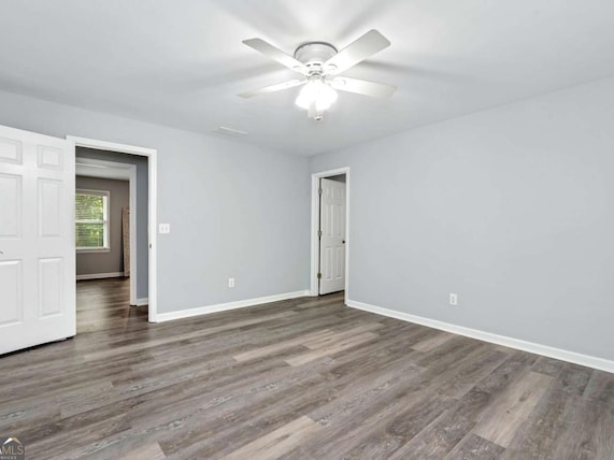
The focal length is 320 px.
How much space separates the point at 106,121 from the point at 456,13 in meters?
3.49

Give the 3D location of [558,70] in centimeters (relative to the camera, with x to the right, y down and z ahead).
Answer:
(196, -125, 252)

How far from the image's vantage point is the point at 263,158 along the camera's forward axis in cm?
486

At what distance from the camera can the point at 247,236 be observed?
4696mm

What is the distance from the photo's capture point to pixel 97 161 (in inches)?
179

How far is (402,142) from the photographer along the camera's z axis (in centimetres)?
409

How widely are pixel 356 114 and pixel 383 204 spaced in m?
1.36

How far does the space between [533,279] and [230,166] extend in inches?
149

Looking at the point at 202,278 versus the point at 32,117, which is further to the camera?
the point at 202,278

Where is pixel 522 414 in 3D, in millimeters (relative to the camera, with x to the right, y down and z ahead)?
(1342, 1153, 2016)

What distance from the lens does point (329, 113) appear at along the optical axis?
136 inches

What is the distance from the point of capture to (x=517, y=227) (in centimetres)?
312

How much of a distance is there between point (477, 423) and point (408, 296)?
2.17m

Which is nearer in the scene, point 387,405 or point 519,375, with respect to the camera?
point 387,405

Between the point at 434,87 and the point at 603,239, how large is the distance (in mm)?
1878

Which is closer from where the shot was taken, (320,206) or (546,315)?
(546,315)

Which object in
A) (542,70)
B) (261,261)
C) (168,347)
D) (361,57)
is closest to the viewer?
(361,57)

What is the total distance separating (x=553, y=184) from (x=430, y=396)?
219cm

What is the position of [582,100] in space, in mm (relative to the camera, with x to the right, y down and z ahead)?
(2351, -1108, 2770)

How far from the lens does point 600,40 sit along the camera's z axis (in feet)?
7.01

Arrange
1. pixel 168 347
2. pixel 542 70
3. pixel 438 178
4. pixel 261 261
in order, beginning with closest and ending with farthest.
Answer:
pixel 542 70
pixel 168 347
pixel 438 178
pixel 261 261

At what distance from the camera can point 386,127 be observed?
3908 millimetres

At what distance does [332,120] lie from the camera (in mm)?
3674
